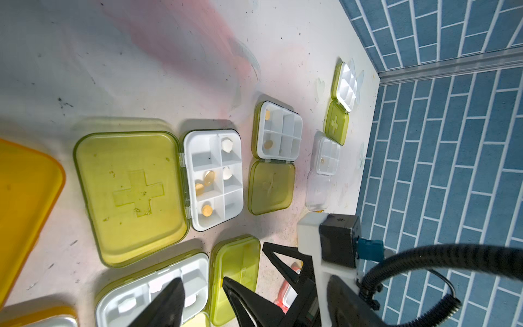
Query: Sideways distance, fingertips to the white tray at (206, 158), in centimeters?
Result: left: 4.8 cm
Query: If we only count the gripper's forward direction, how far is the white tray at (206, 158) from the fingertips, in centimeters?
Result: 10.2 cm
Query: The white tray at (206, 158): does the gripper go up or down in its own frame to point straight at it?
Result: up
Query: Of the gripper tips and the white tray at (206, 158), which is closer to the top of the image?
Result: the white tray at (206, 158)
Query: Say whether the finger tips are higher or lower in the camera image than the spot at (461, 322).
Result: higher
